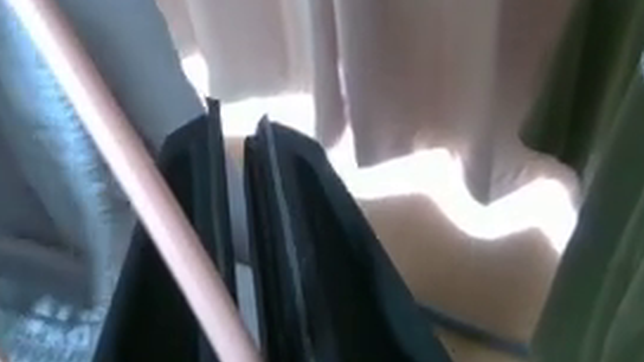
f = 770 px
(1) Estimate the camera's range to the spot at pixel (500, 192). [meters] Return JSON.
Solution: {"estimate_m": 1.139}
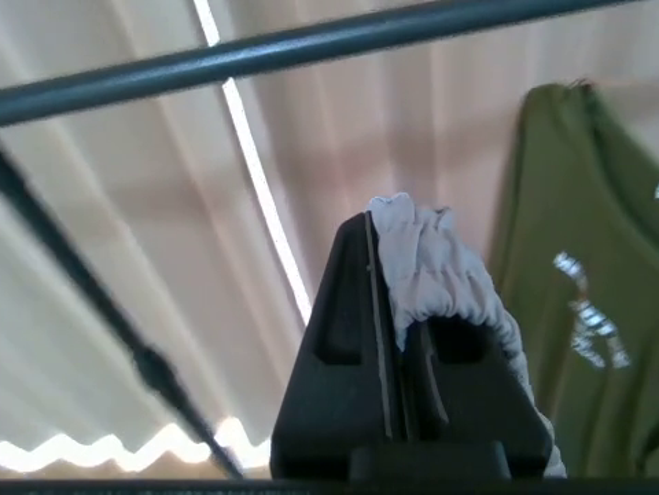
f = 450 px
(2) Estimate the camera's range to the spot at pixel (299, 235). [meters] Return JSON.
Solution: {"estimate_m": 0.706}
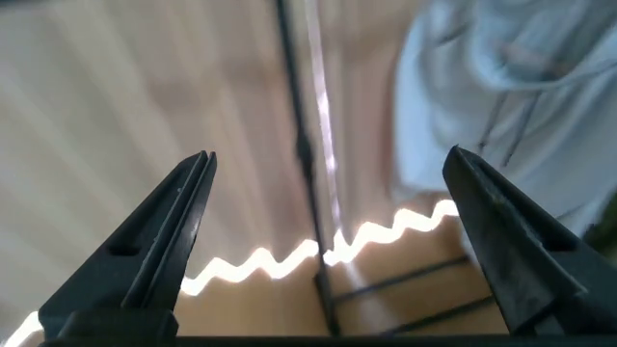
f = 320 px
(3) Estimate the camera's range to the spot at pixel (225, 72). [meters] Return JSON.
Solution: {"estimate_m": 0.661}
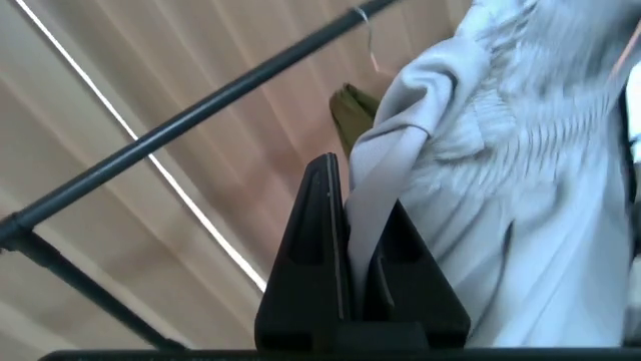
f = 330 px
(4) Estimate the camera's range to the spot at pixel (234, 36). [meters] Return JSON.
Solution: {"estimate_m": 0.597}
